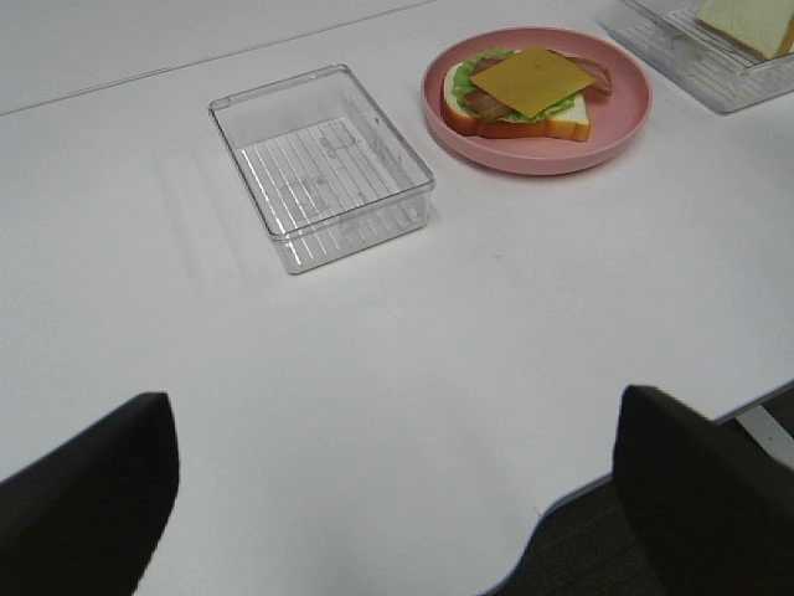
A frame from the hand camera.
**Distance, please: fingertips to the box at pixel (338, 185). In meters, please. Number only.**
0.434

